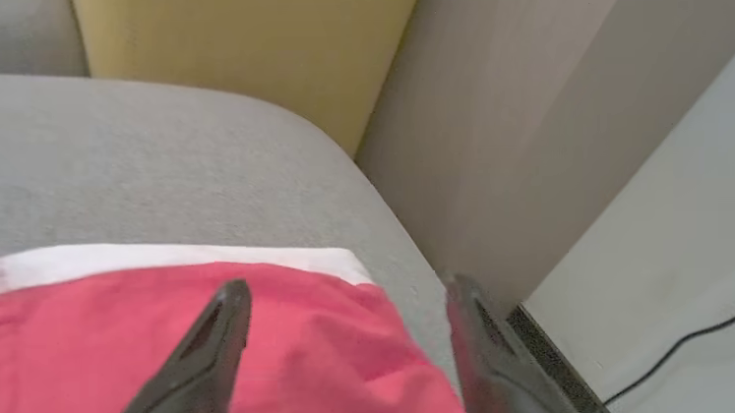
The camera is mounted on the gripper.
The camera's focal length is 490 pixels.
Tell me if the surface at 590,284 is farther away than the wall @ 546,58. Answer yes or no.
yes

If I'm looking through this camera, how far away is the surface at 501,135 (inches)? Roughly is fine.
19 in

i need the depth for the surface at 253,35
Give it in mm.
438 mm

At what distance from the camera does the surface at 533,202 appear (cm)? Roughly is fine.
55 cm

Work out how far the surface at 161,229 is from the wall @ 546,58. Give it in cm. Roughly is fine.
35 cm

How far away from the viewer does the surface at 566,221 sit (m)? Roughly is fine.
0.64 m

